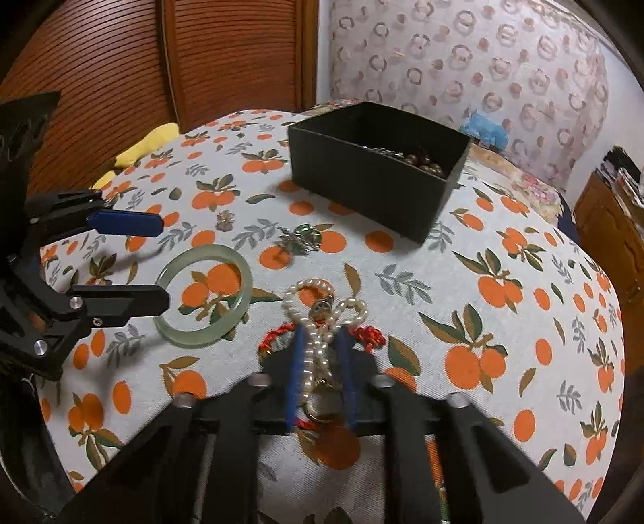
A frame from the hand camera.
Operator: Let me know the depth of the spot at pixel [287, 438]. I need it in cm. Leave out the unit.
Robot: 9.8
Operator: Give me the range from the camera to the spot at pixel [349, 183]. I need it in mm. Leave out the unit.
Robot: 175
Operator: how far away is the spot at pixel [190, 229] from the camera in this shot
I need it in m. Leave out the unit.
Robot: 0.182
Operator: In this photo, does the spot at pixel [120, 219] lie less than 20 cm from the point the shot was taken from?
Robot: yep
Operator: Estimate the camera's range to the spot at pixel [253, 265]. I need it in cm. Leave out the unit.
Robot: 16.0
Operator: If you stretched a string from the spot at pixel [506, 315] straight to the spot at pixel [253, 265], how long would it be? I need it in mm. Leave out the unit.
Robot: 178
